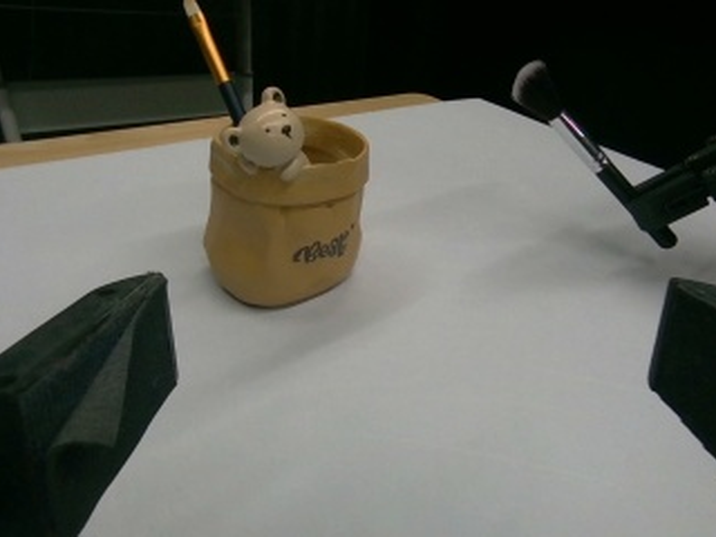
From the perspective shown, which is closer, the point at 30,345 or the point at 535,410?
the point at 30,345

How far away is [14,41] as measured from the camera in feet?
4.271

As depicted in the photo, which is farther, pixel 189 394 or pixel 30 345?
pixel 189 394

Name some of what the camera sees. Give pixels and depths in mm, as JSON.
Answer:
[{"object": "gold-handled brush", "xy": [211, 57], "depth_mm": 238}]

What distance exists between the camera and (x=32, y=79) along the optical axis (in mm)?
1369

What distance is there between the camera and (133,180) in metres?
0.349

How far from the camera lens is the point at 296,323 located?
246 mm

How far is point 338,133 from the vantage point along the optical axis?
26.5 cm

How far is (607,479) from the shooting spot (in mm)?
191

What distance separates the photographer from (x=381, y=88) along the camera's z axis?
4.868 ft

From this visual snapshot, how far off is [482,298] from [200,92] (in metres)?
1.641

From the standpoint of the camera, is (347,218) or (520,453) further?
(347,218)

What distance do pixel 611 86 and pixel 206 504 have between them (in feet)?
3.709

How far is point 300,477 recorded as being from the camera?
0.177 metres

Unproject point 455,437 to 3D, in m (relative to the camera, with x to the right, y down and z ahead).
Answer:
(0.040, 0.070, 0.200)

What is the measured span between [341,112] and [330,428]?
0.455m

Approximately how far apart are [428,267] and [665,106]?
0.886 m

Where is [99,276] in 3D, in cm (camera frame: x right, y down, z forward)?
(-13.6, 0.4, 25.7)
